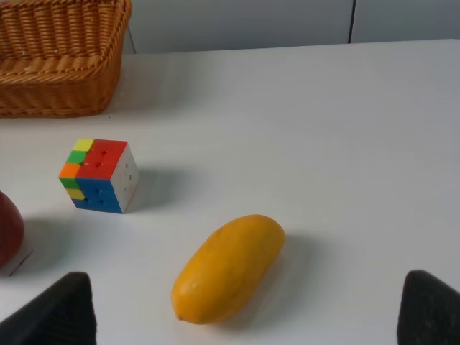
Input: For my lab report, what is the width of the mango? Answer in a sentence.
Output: A grasp on the mango requires a jaw opening of about 2.2 in.
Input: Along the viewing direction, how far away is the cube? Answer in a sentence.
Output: The cube is at a depth of 17.0 in.
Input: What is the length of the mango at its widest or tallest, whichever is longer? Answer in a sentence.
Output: From one end to the other, the mango is roughly 4.4 in.
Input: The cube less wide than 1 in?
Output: no
